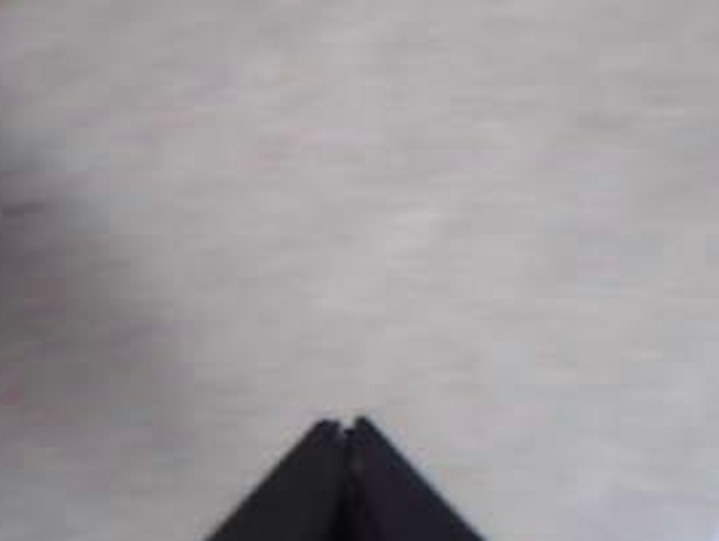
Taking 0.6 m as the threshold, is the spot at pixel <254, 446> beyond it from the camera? nope
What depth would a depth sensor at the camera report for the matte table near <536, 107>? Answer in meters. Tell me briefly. Looks like 0.349 m.
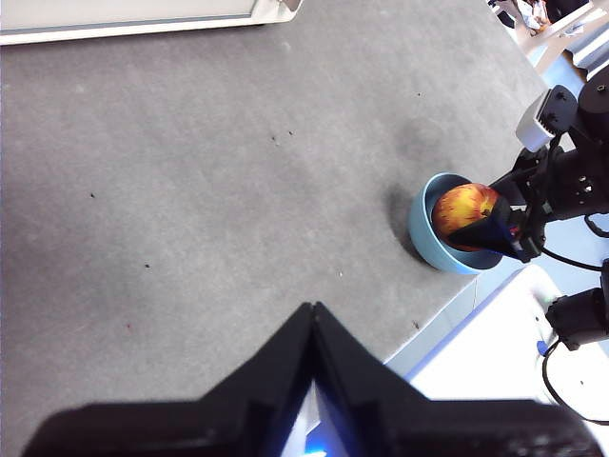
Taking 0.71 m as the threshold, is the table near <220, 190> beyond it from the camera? nope
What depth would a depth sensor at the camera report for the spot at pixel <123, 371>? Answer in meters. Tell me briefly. Looks like 0.312 m.
